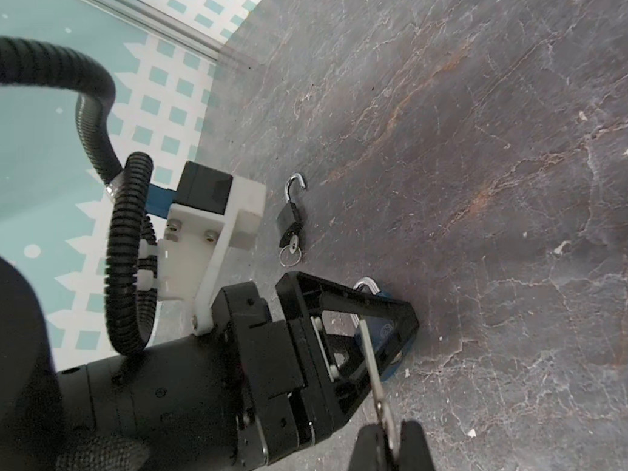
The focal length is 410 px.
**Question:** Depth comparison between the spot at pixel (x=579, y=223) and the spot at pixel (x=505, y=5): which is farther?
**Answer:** the spot at pixel (x=505, y=5)

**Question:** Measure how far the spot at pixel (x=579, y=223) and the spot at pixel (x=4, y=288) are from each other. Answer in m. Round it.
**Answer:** approximately 0.20 meters

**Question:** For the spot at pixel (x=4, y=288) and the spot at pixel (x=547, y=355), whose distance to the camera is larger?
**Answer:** the spot at pixel (x=547, y=355)

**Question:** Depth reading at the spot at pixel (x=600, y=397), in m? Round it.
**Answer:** approximately 0.14 meters

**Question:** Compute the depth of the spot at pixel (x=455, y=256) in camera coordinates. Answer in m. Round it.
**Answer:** approximately 0.22 meters

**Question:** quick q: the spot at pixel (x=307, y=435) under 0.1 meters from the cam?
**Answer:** no

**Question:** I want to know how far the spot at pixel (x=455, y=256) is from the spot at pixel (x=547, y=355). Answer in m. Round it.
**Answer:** approximately 0.07 meters

